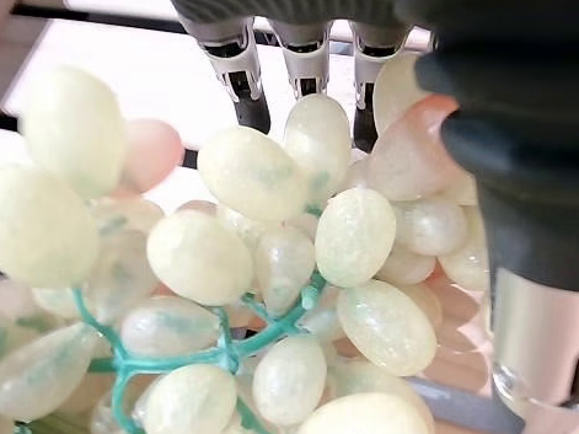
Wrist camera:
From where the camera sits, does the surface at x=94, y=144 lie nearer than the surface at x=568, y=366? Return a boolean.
false
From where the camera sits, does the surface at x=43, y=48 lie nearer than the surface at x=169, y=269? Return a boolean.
false
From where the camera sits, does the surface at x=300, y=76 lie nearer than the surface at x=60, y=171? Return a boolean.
false
